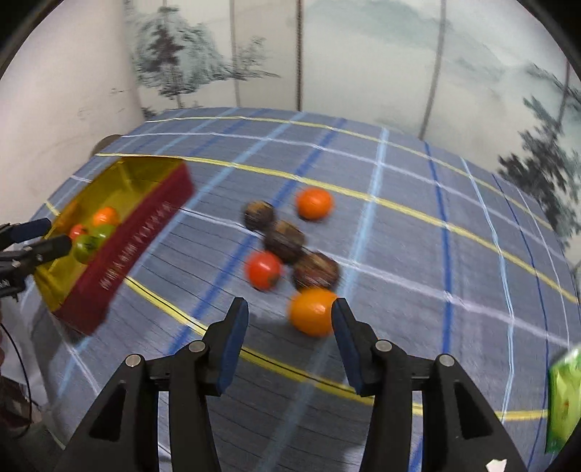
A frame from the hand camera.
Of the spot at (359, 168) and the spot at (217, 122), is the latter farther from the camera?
yes
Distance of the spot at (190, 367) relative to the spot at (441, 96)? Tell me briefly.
Just about 89.9 cm.
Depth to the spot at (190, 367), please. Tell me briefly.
Close to 6.0 cm.
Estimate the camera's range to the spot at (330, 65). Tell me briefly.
Approximately 59.9 cm.
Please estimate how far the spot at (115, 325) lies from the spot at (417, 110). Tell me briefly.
It comes to 94.6 cm.
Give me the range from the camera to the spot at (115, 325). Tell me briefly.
The depth is 15.4 cm.
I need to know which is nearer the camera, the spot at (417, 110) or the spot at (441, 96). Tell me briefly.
Closer: the spot at (441, 96)
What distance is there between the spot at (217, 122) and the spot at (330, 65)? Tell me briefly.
Close to 49.9 cm.
